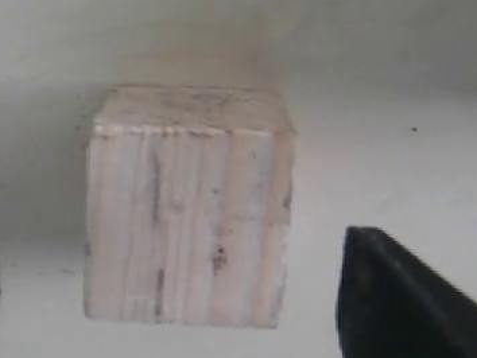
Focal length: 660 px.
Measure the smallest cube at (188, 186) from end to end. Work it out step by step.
Real size: about 6.7 cm
Opposite edges: (182, 323), (194, 88)
Apparent size = sqrt((194 - 182)^2 + (323 - 88)^2) = 235 px
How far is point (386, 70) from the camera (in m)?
0.199
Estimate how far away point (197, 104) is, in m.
0.181
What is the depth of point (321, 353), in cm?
21.8
